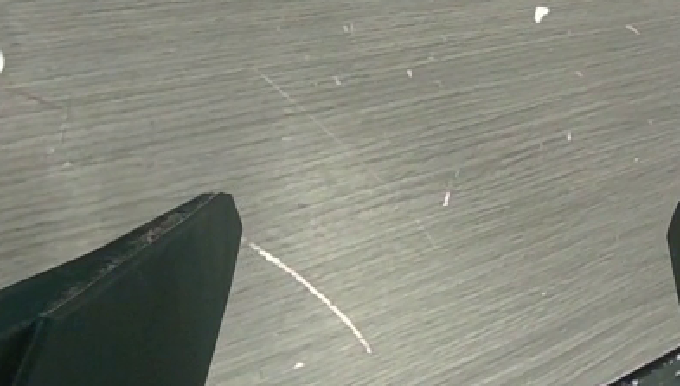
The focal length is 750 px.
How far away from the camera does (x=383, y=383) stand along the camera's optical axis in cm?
31.7

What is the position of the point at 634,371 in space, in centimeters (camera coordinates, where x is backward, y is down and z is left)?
(-38.0, 9.4, -15.4)

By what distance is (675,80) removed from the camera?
39.4 cm

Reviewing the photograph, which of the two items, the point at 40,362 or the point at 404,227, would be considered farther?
the point at 404,227

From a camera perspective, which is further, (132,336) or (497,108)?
(497,108)

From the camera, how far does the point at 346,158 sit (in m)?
0.309

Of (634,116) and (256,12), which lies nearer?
(256,12)

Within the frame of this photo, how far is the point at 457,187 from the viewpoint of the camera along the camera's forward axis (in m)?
0.332

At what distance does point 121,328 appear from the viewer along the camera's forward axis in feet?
0.357

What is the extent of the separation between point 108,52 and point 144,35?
0.045 feet

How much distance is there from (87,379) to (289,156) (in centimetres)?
20.3

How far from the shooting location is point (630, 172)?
0.378 m

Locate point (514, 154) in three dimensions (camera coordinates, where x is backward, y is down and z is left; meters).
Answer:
(-0.346, -0.018, -0.083)

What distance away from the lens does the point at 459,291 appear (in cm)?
33.3

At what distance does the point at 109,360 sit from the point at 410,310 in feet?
0.746

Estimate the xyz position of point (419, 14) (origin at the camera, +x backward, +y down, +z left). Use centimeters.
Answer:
(-32.3, -7.8, -3.5)

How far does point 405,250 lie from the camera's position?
32.2 centimetres

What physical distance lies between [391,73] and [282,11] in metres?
0.053

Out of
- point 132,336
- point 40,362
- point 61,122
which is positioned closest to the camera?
point 40,362

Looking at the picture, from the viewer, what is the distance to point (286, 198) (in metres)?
0.299

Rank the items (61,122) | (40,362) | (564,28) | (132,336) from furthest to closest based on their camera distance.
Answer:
(564,28) > (61,122) > (132,336) > (40,362)

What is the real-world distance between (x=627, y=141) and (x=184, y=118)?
0.227 metres

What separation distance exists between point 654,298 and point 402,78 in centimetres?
18.9
